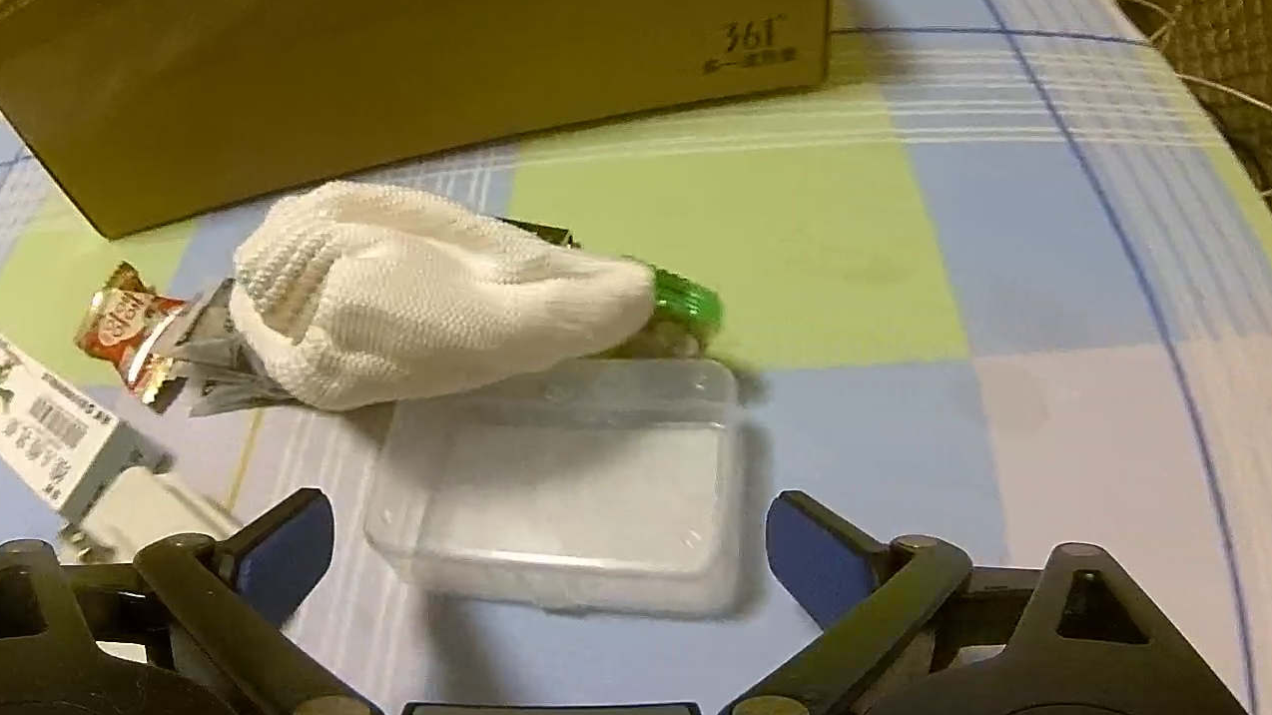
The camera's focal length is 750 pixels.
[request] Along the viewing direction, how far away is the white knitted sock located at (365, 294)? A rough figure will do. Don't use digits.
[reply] Sixteen centimetres
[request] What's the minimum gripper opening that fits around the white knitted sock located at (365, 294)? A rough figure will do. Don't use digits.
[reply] Five centimetres
